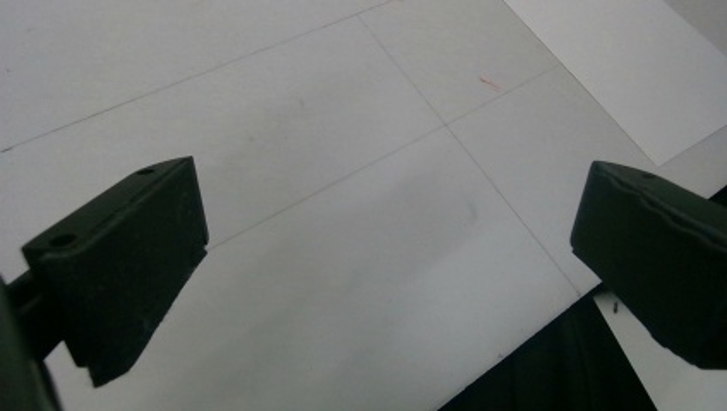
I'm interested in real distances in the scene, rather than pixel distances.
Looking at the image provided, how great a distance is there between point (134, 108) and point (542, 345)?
22.3 cm

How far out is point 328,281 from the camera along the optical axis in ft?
0.531

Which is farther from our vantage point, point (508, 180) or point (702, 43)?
point (702, 43)

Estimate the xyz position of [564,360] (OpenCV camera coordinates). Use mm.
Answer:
(88, 68, 160)

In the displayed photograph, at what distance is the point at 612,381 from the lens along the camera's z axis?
0.544 feet

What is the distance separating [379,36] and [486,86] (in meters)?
0.069

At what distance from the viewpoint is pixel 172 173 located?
0.075m

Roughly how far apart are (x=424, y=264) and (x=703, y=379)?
153mm

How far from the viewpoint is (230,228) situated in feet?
0.546

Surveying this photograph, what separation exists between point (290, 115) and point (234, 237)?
7.0cm

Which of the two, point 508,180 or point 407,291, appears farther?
point 508,180

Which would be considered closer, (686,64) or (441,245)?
(441,245)

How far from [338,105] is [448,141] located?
0.201 feet

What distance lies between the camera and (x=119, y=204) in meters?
0.064

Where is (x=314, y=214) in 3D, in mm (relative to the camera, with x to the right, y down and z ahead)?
(-22, 5, 173)

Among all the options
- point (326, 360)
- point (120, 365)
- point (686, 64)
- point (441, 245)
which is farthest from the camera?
point (686, 64)

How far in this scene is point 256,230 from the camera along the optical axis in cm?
16.7

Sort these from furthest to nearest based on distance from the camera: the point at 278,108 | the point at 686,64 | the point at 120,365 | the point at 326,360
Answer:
the point at 686,64 > the point at 278,108 > the point at 326,360 > the point at 120,365

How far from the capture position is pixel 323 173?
0.182m

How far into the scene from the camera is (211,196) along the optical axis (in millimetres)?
172

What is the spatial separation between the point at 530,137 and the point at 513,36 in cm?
7.4

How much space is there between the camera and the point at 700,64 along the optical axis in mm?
233

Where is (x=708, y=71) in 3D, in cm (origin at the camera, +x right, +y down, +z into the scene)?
(21.8, -8.4, 23.1)
